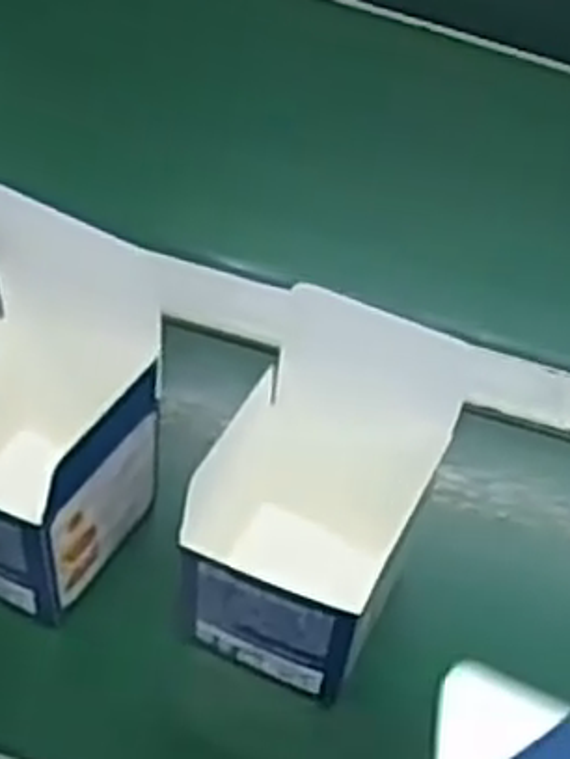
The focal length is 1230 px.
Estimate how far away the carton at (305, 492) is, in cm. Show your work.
Edges: (380, 309), (230, 660)
True size ≈ 18.0 cm
Apparent size = √((380 − 230)² + (660 − 309)²) = 382 px
Depth = focal length × true size / apparent size = 1230 × 18.0 / 382 = 58.0 cm
